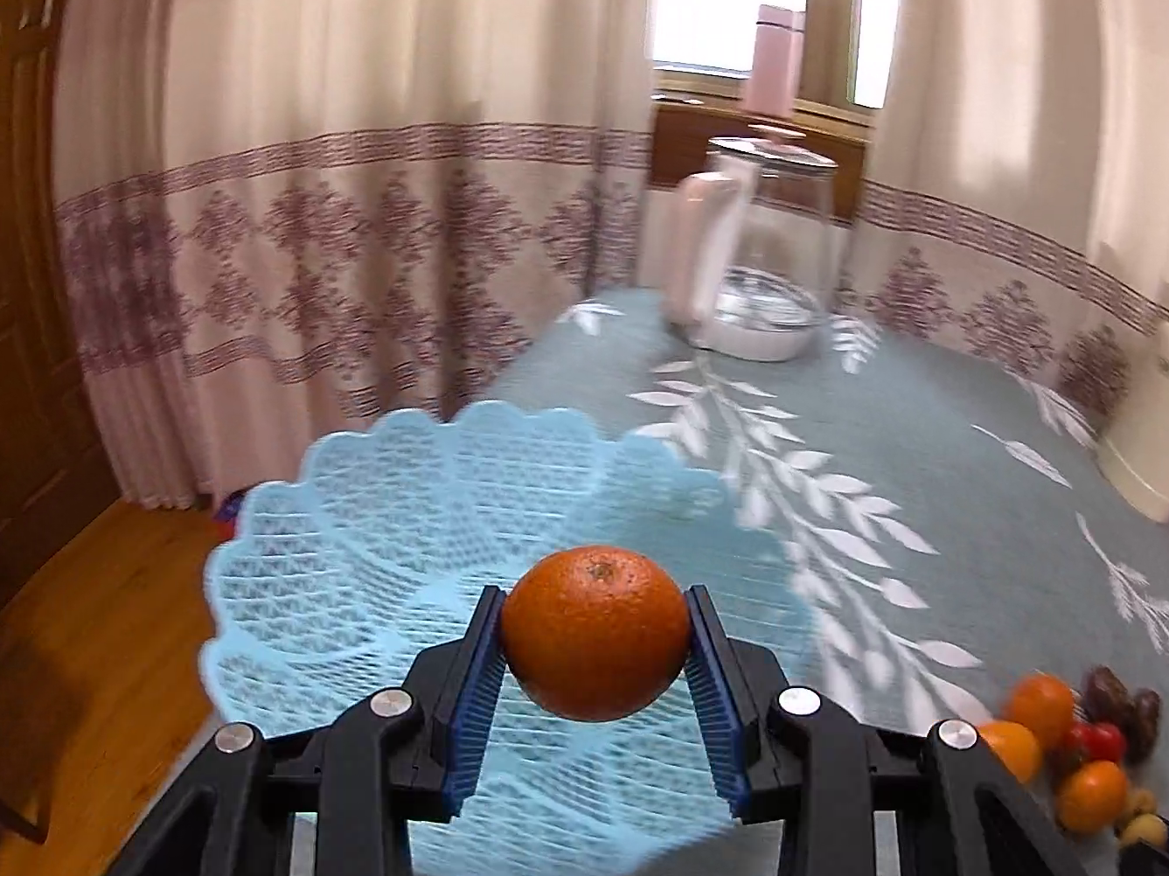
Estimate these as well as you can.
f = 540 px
Question: Guess how far the light blue basket is from the lens. Reply in plain English.
Answer: The light blue basket is at a depth of 21.1 cm.

Question: How wide do my fingers need to spread to hold the small orange at <594, 626>? Reply in plain English.
Answer: The small orange at <594, 626> is approximately 3.8 cm in width.

Question: Taking depth into account, what's the distance between the small orange at <594, 626> and the light blue basket at <351, 566>? Reply in plain English.
Answer: The small orange at <594, 626> and the light blue basket at <351, 566> sit about 15.3 cm from each other.

Question: What's the camera depth reading for the small orange at <594, 626>? Reply in plain English.
Answer: The distance from the camera to the small orange at <594, 626> comes out to 9.8 cm.

